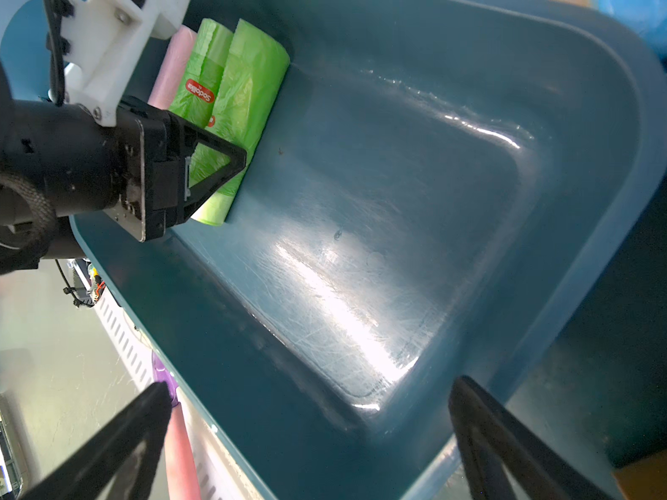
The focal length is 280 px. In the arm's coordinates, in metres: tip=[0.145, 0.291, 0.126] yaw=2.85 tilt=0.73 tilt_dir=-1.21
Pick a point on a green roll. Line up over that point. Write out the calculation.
Green roll: at (254, 74)
Where the gripper would land: (385, 335)
Gap right in the picture: about -0.084 m
Gap up in the picture: about 0.179 m
Picture right, in the arm's axes = (cos(yaw), sin(yaw)) = (cos(2.85), sin(2.85)) = (-0.958, 0.287)
Picture up, in the arm's axes = (-sin(yaw), cos(yaw)) = (-0.287, -0.958)
Move = gap right * picture right + gap up * picture up = -0.084 * (-0.958, 0.287) + 0.179 * (-0.287, -0.958) = (0.029, -0.196) m
Target = tip + move = (0.145, 0.291) + (0.029, -0.196) = (0.174, 0.095) m
Length of the move = sqrt(0.029^2 + (-0.196)^2) = 0.198 m
Lined up before moving (within 0.02 m)? 0.198 >= 0.02, so no
